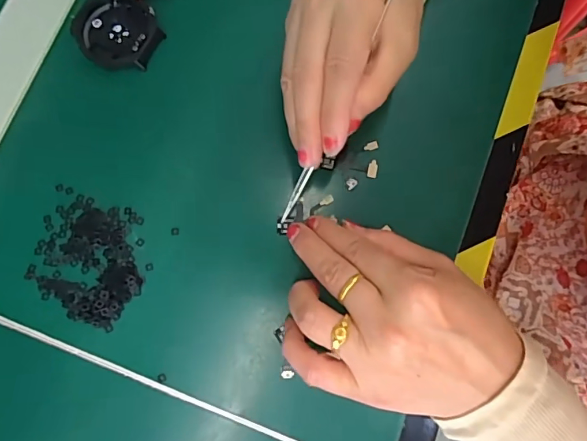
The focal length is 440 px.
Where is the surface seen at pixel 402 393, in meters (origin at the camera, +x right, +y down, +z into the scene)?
(0.051, 0.082, 0.215)

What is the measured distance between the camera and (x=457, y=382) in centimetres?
21.1

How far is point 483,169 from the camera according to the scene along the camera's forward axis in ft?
0.894

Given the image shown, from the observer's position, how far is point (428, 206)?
0.267 m

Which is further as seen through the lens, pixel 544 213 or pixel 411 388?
pixel 544 213

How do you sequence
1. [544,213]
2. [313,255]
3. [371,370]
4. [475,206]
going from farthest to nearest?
[544,213] > [475,206] > [313,255] > [371,370]

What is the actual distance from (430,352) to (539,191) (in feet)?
0.881

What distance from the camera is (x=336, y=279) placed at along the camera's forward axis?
0.223 m

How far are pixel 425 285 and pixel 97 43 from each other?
9.69 inches

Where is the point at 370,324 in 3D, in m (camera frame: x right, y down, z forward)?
(0.035, 0.047, 0.206)

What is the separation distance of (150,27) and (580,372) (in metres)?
0.437

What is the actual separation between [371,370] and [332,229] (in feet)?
0.249

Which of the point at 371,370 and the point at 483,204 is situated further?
the point at 483,204

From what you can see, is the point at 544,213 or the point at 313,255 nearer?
the point at 313,255

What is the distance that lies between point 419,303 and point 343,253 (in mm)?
48

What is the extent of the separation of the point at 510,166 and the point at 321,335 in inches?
6.35

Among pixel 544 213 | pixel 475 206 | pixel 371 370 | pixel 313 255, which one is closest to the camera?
pixel 371 370

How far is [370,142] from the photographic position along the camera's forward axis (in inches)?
10.72

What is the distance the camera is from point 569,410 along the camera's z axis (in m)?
0.216

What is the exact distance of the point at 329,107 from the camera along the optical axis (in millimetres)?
217

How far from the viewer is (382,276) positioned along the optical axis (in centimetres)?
21.2

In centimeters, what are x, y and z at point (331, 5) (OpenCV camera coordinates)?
(1.8, -10.2, 20.5)

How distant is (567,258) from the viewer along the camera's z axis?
373 mm
